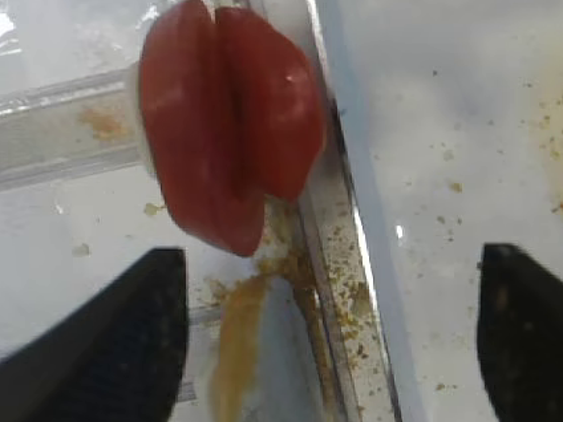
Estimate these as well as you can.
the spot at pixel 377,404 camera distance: 0.283 meters
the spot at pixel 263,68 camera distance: 0.182 meters
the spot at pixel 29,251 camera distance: 0.279 meters
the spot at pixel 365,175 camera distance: 0.254 meters
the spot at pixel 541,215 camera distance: 0.252 meters
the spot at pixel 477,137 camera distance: 0.246 meters
